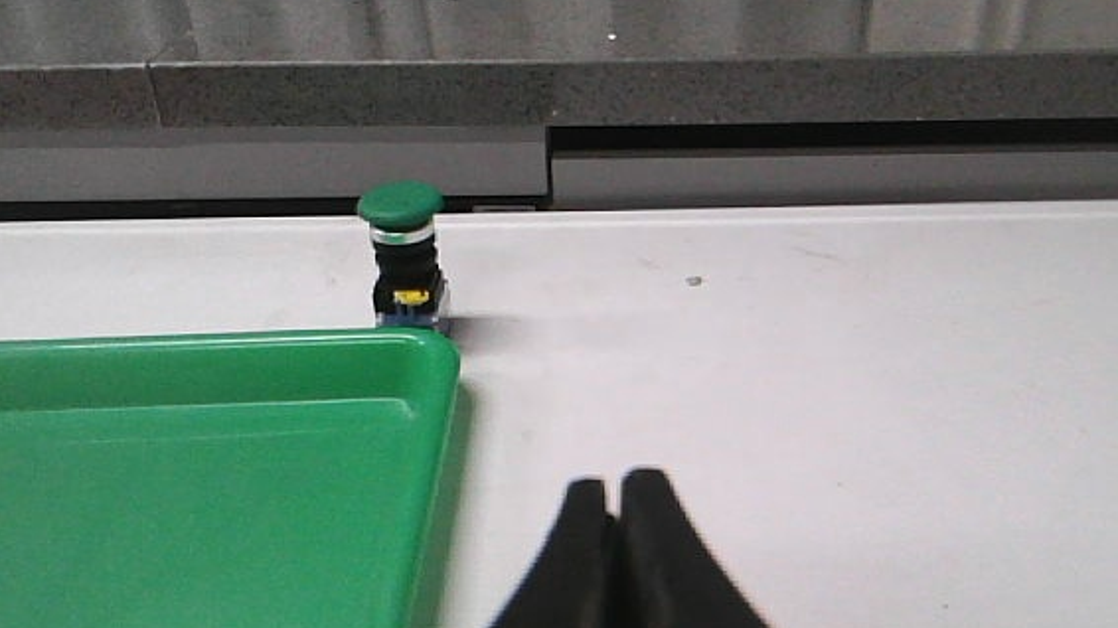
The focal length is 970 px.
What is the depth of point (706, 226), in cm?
57.9
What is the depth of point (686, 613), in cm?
8.2
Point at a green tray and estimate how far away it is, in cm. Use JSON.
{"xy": [210, 502], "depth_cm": 37.2}
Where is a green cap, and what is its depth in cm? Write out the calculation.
Position in the image: (403, 206)
Endpoints: (358, 206), (441, 206)
Size in pixels = 441 - 358 = 83 px
Real size ≈ 3.6 cm
Distance from the camera = focal length × real size / size in pixels = 970 × 3.6 / 83 = 42.1 cm
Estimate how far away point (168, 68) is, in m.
0.55
